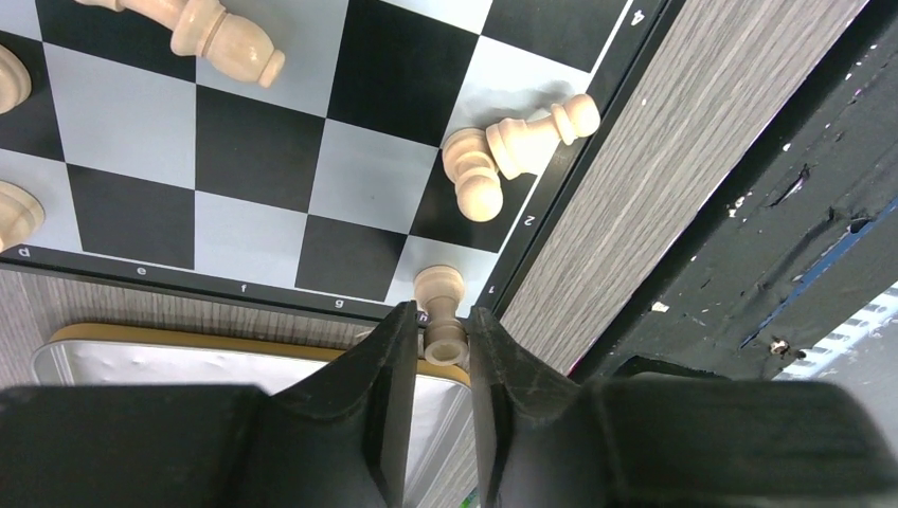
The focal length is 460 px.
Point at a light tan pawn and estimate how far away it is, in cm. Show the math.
Pixel: (437, 280)
Edge pixels: (438, 265), (443, 365)
Size in pixels = √((443 − 438)² + (365 − 265)²) = 100 px
Physical size ≈ 3.4 cm
Depth = focal length × physical size / size in pixels = 460 × 3.4 / 100 = 15.6 cm
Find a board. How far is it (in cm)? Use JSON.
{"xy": [232, 191], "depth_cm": 13.1}
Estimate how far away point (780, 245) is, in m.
0.188
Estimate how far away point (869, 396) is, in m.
0.271
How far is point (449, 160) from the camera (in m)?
0.124
